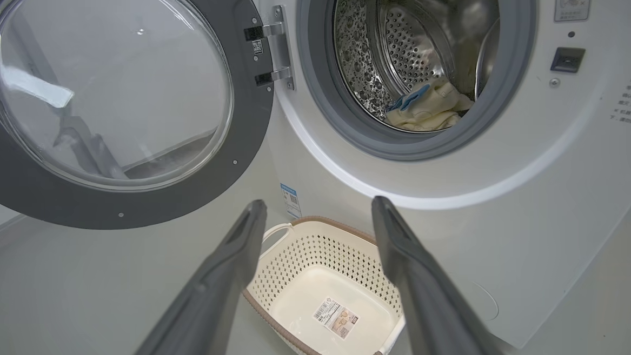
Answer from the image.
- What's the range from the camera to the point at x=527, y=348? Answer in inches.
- 17.5 inches
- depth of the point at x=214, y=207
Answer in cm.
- 84.0 centimeters
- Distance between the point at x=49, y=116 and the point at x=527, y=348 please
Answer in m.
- 0.801 meters
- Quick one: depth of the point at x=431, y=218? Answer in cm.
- 40.3 centimeters
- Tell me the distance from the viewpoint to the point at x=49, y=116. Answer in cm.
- 32.1 centimeters
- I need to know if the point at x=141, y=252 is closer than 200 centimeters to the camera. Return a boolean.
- true
